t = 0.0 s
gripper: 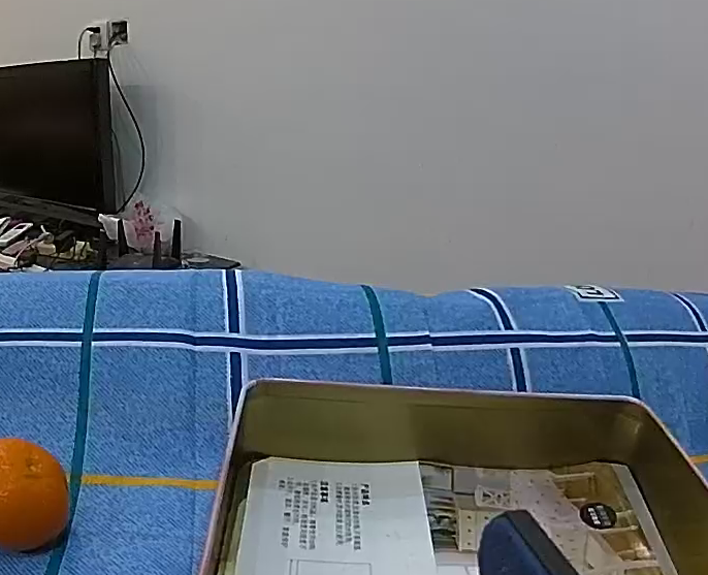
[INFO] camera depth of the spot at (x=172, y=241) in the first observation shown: 1.56 m
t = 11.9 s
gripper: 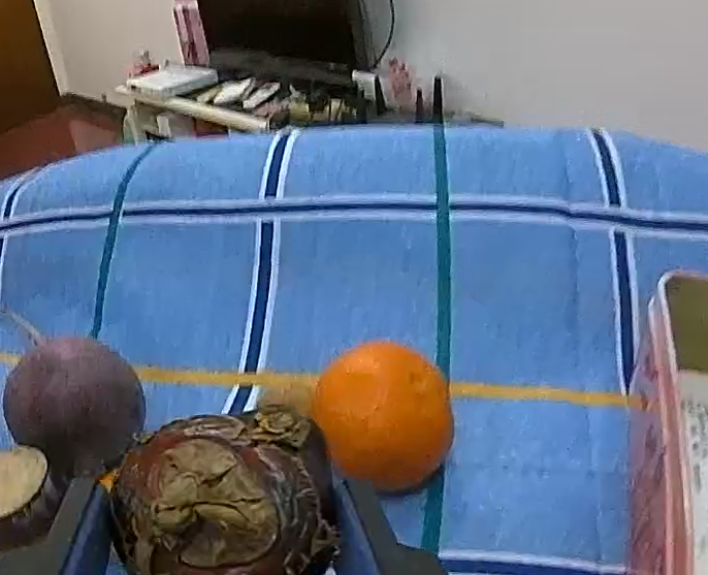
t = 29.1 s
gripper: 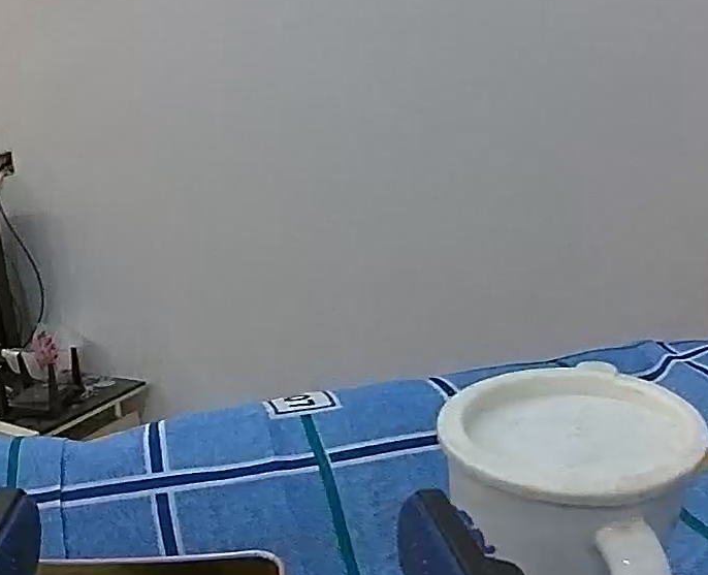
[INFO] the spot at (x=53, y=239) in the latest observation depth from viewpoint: 1.61 m
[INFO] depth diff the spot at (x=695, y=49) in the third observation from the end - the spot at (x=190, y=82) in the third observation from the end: -0.58 m
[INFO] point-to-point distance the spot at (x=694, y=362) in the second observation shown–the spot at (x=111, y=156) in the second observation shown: 0.31 m
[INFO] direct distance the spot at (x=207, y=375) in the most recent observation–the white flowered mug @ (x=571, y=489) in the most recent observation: 1.39 m
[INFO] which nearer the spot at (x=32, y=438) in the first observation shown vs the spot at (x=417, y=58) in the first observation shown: the spot at (x=32, y=438) in the first observation shown
